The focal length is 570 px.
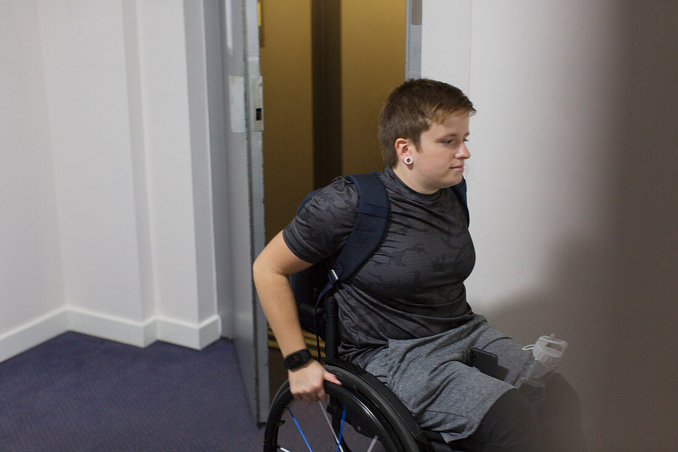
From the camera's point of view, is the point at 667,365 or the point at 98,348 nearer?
the point at 667,365

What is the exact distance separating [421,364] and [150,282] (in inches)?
67.6

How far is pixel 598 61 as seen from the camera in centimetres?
146

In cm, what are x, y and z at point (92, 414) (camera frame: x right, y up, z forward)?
(-87, -66, 199)

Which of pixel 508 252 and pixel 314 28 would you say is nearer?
pixel 508 252

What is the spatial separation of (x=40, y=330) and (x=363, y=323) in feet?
6.37

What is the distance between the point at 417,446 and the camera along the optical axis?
3.35 feet

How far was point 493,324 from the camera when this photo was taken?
179cm

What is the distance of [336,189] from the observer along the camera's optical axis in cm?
117

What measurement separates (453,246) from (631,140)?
17.1 inches

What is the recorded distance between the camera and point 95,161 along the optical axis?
2420 millimetres

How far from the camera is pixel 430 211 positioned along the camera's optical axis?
1.21 metres

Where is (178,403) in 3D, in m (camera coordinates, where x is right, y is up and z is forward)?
(-0.59, -0.65, 2.07)

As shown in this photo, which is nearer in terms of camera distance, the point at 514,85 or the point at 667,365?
the point at 667,365

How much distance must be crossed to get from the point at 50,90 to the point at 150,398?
1385 millimetres

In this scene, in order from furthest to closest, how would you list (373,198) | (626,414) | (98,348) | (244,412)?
1. (98,348)
2. (244,412)
3. (626,414)
4. (373,198)

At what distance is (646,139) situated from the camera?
45.3 inches

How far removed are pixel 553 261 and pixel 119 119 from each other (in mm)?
1735

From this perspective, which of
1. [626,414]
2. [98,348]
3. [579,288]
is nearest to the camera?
[626,414]

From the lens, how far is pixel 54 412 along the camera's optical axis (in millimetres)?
2004

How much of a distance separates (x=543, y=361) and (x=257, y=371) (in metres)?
0.99

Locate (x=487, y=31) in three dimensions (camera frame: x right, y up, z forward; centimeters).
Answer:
(42, 56, 162)

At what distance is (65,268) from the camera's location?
265 cm
